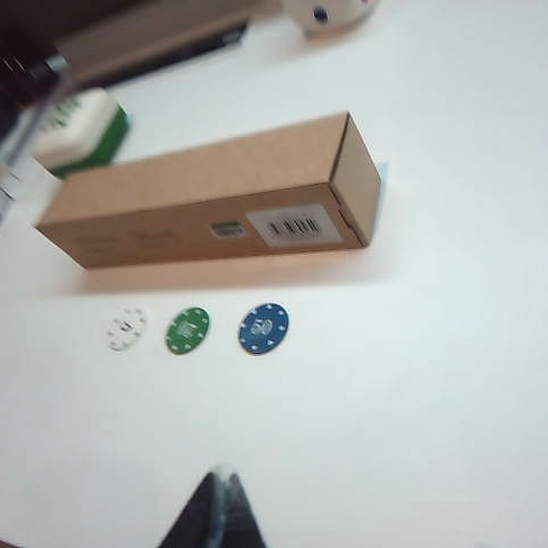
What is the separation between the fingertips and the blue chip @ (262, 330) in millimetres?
260 mm.
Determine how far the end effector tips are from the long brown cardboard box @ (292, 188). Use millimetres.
249 mm.
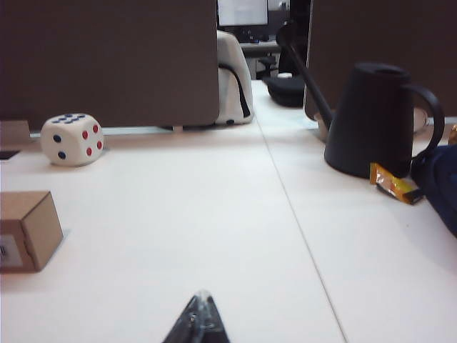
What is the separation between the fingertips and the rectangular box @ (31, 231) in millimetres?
313 mm.
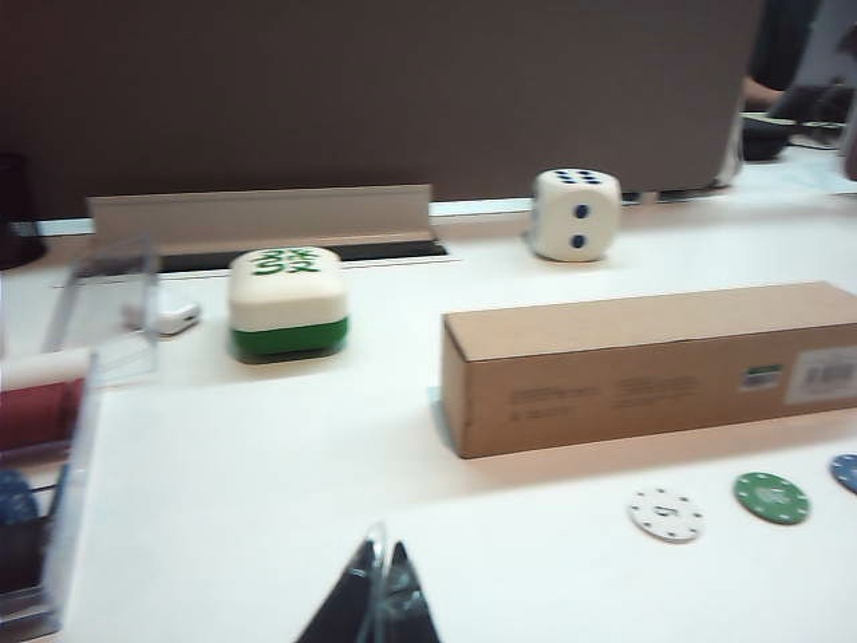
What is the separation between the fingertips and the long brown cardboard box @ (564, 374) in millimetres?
268 mm.
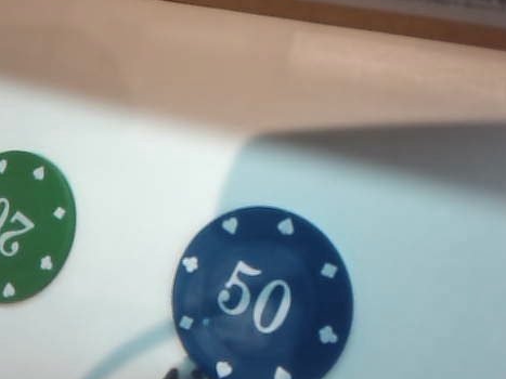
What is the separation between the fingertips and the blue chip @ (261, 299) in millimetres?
21 mm.
